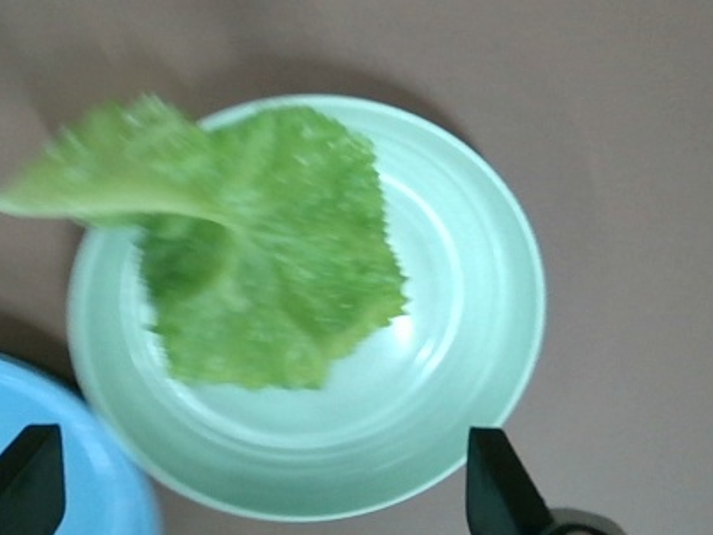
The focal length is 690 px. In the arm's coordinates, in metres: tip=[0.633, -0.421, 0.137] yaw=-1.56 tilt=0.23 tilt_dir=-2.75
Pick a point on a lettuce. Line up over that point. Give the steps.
Lettuce: at (269, 264)
Spot straight below the gripper: (255, 269)
Offset right in the picture ~ 0.006 m
Offset up in the picture ~ 0.001 m
Picture right, in the arm's axes = (cos(yaw), sin(yaw)) = (cos(-1.56), sin(-1.56)) = (0.011, -1.000)
Picture up, in the arm's axes = (-sin(yaw), cos(yaw)) = (1.000, 0.011)
Move = offset right * picture right + offset up * picture up = 0.006 * (0.011, -1.000) + 0.001 * (1.000, 0.011) = (0.001, -0.006) m
Goal = tip + move = (0.633, -0.421) + (0.001, -0.006) = (0.634, -0.427) m
Length of the move = sqrt(0.001**2 + (-0.006)**2) = 0.006 m
Lined up before the move (within 0.02 m)? 0.006 < 0.02, so yes
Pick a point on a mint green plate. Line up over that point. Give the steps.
Mint green plate: at (347, 447)
Spot straight below the gripper: (255, 269)
Offset right in the picture ~ 0.039 m
Offset up in the picture ~ -0.097 m
Picture right, in the arm's axes = (cos(yaw), sin(yaw)) = (cos(-1.56), sin(-1.56)) = (0.011, -1.000)
Picture up, in the arm's axes = (-sin(yaw), cos(yaw)) = (1.000, 0.011)
Move = offset right * picture right + offset up * picture up = 0.039 * (0.011, -1.000) + (-0.097) * (1.000, 0.011) = (-0.097, -0.040) m
Goal = tip + move = (0.633, -0.421) + (-0.097, -0.040) = (0.536, -0.461) m
Length of the move = sqrt((-0.097)**2 + (-0.040)**2) = 0.105 m
Lined up before the move (within 0.02 m)? 0.105 >= 0.02, so no
